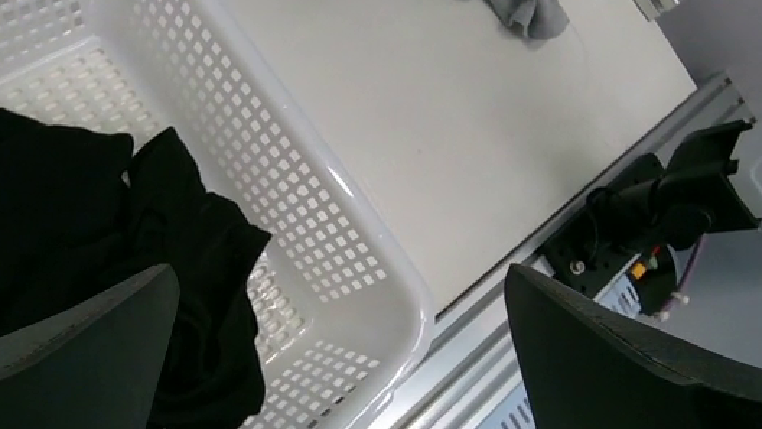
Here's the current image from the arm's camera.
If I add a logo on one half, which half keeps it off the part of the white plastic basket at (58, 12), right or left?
Right.
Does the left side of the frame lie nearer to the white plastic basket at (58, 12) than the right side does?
Yes.
